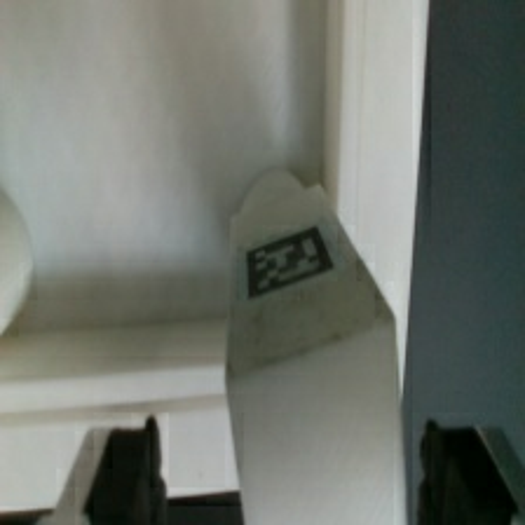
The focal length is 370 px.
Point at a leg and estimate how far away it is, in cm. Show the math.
Location: (317, 352)
Edges: (229, 354), (395, 344)
Apparent size = sqrt((395 - 229)^2 + (354 - 344)^2) = 166 px
Real size: about 3.1 cm
Depth = focal length * real size / apparent size = 370 * 3.1 / 166 = 6.9 cm
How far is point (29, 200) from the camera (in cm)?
14.2
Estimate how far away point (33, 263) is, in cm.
14.6
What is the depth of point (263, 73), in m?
0.142
